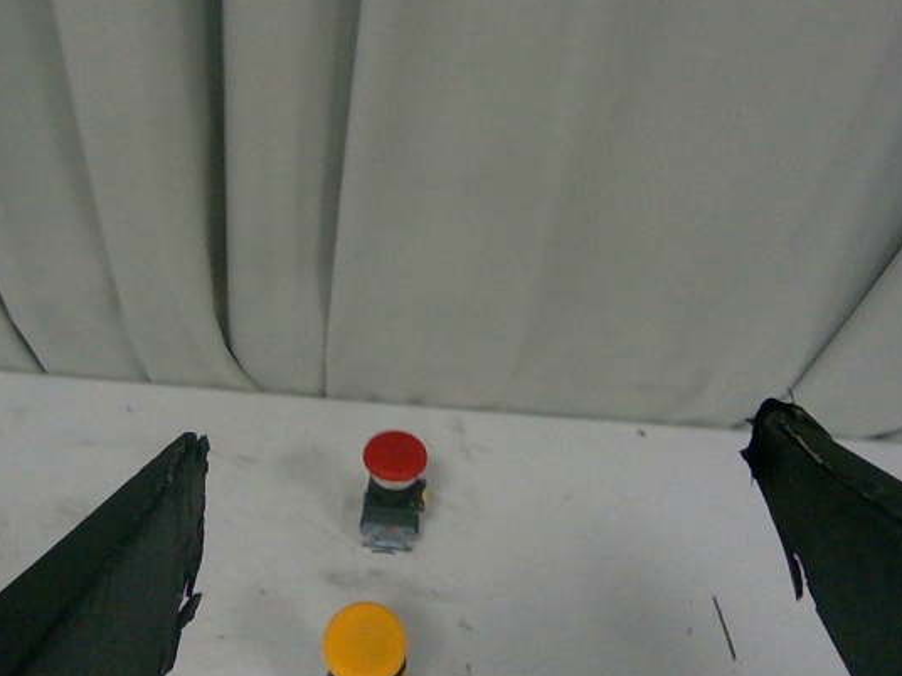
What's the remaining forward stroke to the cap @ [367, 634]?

4.2 inches

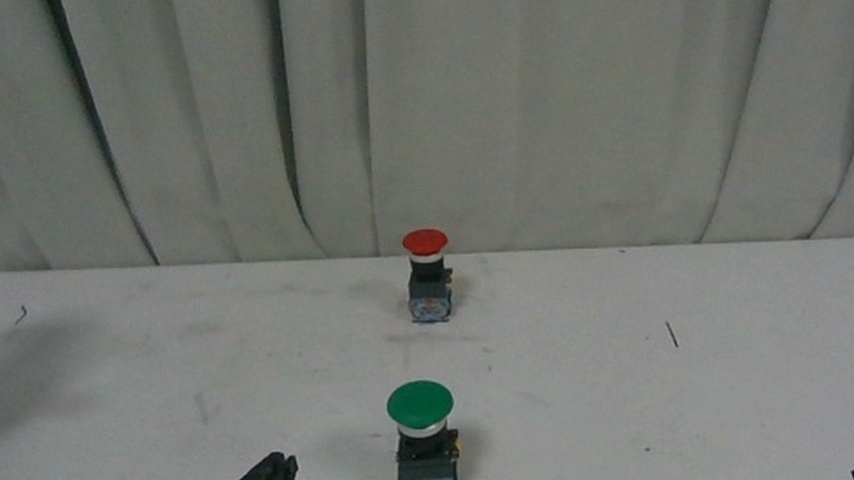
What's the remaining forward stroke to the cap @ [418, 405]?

9.4 inches

